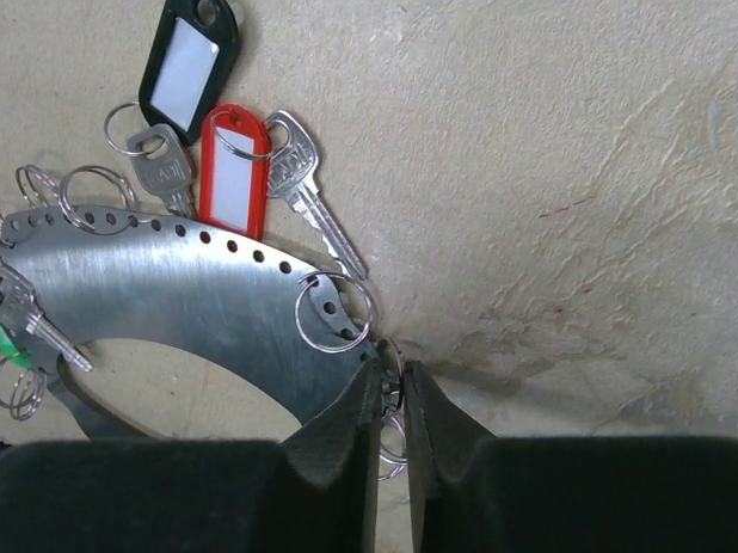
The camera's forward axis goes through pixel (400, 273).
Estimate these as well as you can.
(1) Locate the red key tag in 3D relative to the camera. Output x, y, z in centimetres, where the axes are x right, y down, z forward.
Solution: [-4.9, -3.0, 15.2]
